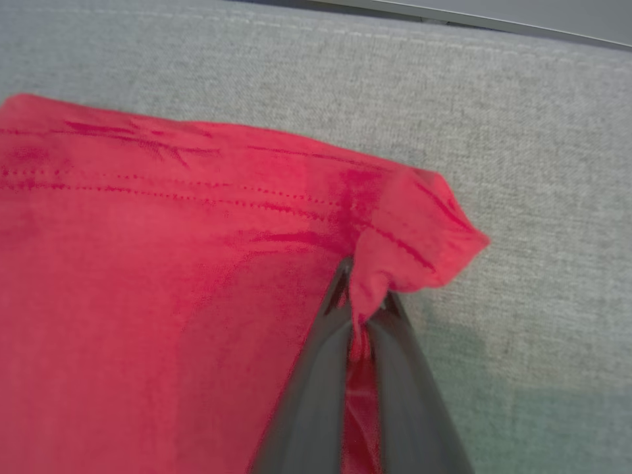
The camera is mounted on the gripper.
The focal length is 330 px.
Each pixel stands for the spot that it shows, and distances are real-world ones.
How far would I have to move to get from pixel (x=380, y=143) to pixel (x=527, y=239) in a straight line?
~55 mm.
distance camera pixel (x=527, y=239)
~93 mm.
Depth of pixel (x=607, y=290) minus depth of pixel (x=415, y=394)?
~28 mm.
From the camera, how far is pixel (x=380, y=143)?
~104 mm.
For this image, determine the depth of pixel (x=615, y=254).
~88 mm.
